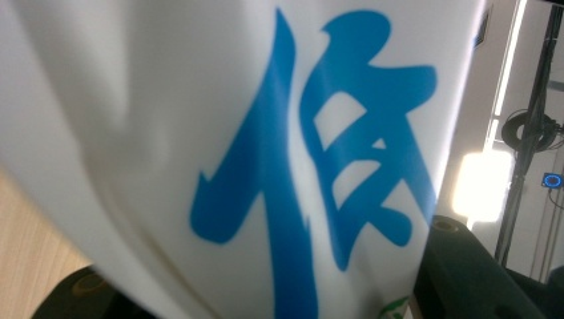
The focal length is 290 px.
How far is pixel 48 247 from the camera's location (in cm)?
16.6

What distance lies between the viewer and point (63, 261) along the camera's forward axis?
179mm

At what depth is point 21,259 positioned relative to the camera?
0.491ft

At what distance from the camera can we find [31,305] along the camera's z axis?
161mm
